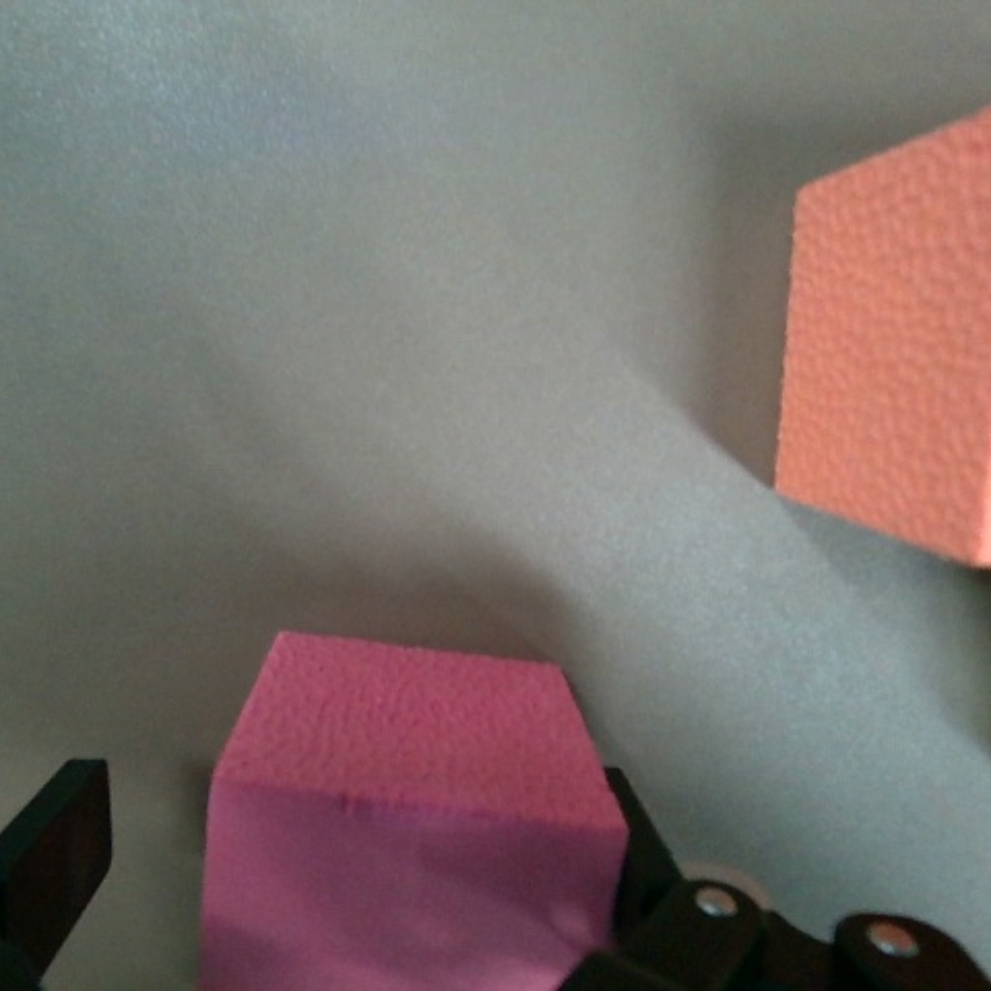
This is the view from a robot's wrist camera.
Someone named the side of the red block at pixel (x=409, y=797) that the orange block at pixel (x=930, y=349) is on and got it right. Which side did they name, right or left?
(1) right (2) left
1

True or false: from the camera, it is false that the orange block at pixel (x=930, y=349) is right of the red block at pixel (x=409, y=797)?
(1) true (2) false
2

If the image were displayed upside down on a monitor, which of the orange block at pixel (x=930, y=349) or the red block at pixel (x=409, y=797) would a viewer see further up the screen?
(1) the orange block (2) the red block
2

